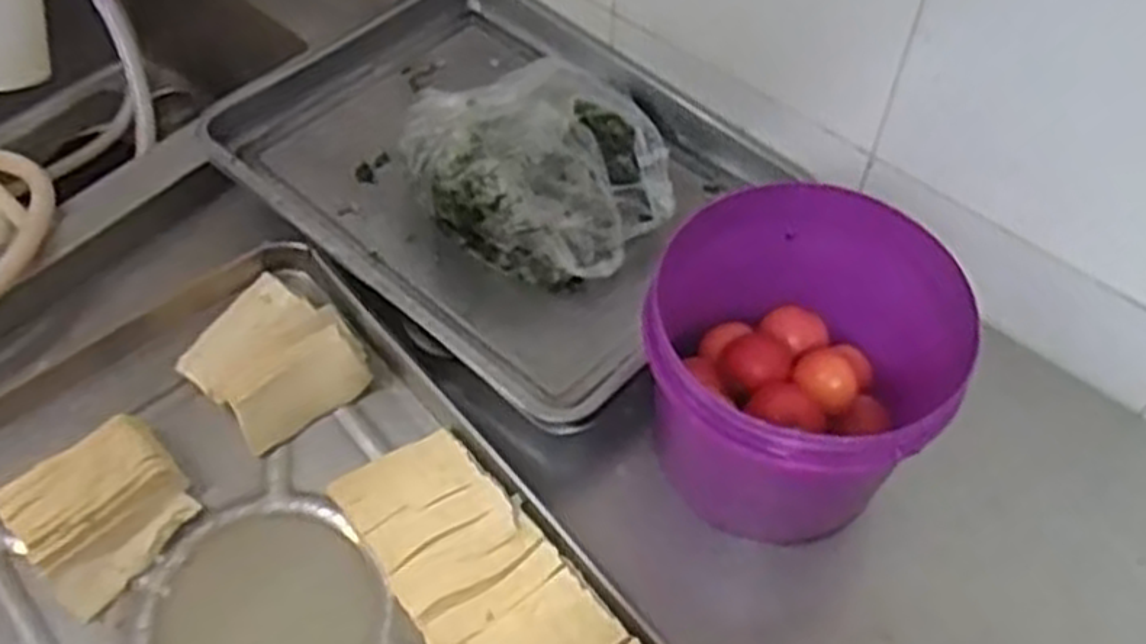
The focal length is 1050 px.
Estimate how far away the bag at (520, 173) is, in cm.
95.4
